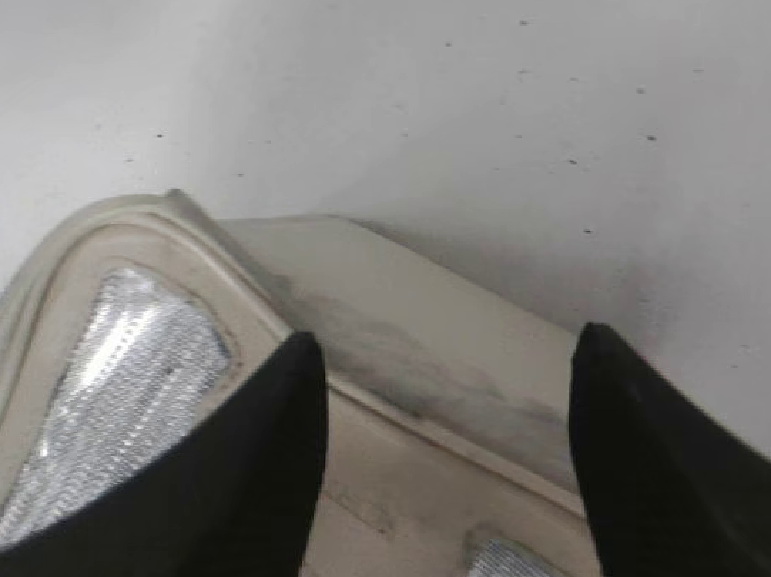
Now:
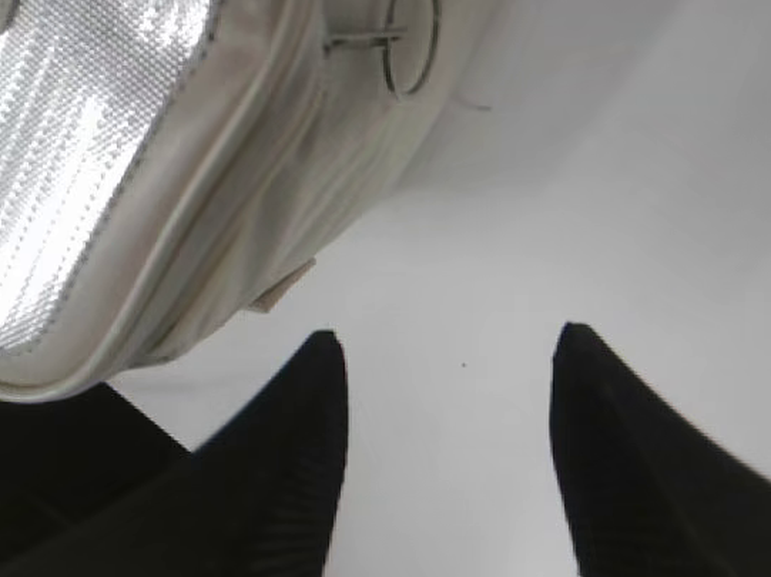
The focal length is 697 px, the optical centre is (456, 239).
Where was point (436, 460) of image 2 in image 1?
out of view
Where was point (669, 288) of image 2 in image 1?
out of view
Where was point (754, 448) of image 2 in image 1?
out of view
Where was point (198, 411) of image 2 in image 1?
out of view
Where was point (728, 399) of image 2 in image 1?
out of view
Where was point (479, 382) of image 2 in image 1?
out of view
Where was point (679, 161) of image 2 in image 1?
out of view
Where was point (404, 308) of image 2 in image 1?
out of view
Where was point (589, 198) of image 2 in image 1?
out of view
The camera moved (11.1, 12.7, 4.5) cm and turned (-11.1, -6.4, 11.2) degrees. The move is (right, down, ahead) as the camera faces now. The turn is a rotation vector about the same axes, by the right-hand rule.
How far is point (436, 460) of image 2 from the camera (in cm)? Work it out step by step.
In image 1: out of view, so can't triangulate
Estimated depth ~ 26.5 cm
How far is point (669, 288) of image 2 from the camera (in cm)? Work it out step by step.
In image 1: out of view, so can't triangulate
Estimated depth ~ 21.5 cm
